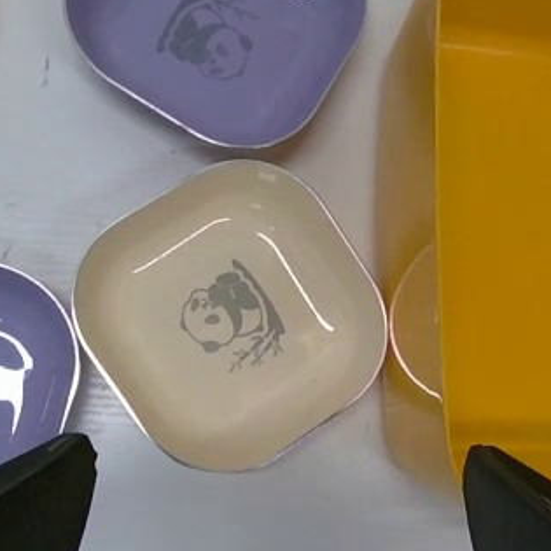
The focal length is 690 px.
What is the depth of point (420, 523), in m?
0.397
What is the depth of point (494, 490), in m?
0.127
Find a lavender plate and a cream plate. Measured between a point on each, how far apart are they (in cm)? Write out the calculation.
Lavender plate: at (235, 42), depth ≈ 39.1 cm
Cream plate: at (230, 310), depth ≈ 38.0 cm
Difference in the image plane ≈ 15.5 cm
Depth difference = 39.1 - 38.0 = 1.1 cm
Distance = √(difference in the image plane² + depth difference²) = √(15.5² + 1.1²) = 15.5 cm
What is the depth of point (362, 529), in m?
0.389
